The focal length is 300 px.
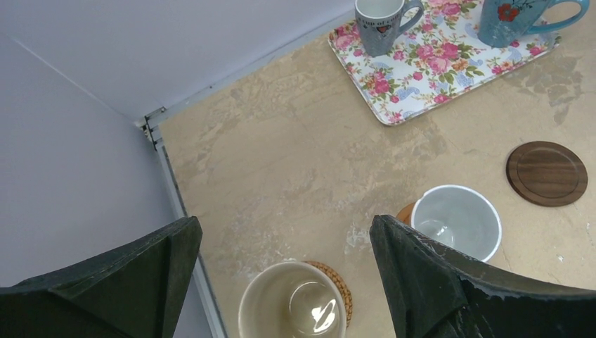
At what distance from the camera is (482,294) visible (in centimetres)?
6.2

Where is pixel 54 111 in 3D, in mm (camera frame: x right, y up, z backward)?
(-304, 74, -366)

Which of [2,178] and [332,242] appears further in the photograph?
[332,242]

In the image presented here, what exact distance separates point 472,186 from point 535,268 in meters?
0.12

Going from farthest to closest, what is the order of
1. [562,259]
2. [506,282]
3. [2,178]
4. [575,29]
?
[575,29], [562,259], [2,178], [506,282]

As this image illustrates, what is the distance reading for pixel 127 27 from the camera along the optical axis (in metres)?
0.42

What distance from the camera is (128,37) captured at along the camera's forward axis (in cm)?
42.9

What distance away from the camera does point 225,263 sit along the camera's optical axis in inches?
16.80

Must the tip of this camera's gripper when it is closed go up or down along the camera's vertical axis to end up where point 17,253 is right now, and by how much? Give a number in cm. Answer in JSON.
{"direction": "down", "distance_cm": 4.0}

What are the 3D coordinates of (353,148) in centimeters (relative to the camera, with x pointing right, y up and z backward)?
(7.6, 3.4, -45.2)

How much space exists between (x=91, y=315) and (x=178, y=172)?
45.0 cm

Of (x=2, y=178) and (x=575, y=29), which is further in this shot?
(x=575, y=29)

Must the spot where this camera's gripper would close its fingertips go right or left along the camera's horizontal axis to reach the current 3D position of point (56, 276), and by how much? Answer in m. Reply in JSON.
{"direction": "left", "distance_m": 0.056}

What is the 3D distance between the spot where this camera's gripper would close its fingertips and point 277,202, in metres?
0.30

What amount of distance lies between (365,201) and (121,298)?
1.196ft

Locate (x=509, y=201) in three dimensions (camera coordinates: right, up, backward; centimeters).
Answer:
(26.8, -3.8, -38.7)

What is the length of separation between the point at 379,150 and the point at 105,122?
42.3 centimetres

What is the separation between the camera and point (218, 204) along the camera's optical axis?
0.46m

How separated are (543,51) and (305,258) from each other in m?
0.46

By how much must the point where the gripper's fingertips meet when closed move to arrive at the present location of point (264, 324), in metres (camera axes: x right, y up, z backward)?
(-0.029, -0.124, -0.146)

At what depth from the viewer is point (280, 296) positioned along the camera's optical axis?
347mm

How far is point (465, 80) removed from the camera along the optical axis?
454 millimetres

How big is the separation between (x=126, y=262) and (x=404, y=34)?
535 millimetres

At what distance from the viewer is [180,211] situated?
1.590 feet

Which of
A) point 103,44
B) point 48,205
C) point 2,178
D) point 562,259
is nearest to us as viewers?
point 2,178

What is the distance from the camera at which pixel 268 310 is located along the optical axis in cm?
31.4
